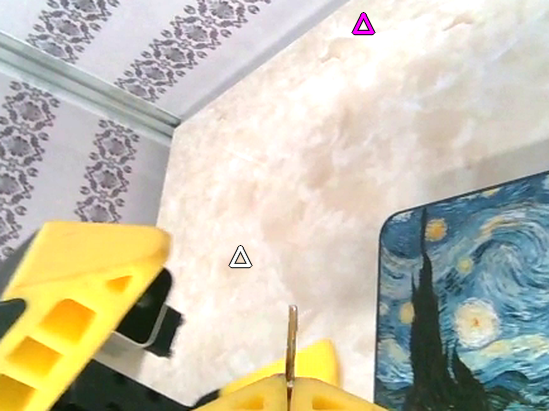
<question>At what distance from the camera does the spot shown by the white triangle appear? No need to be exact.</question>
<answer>55 cm.</answer>
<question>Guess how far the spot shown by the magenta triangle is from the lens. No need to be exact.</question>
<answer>51 cm.</answer>
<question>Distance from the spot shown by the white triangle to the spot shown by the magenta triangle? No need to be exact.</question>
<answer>28 cm.</answer>
